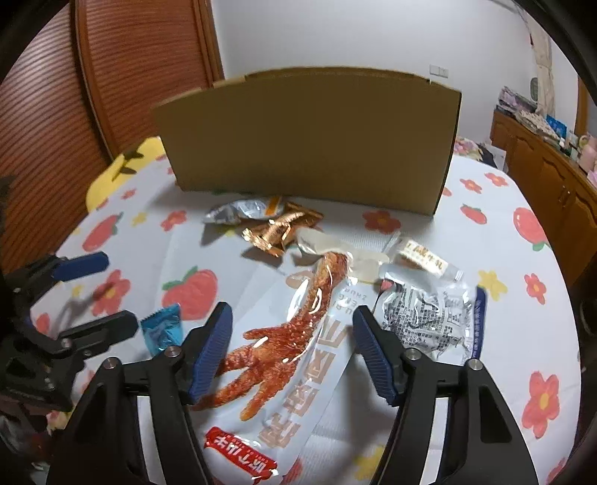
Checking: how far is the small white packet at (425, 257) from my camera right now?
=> That's 14.3 cm.
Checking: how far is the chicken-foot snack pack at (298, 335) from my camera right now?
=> That's 11.5 cm.
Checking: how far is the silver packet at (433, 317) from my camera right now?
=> That's 10.8 cm.
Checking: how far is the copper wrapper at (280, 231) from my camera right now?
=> That's 17.3 cm.
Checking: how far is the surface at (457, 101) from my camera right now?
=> That's 10.9 cm.
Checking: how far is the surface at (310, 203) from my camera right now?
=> That's 22.2 cm.
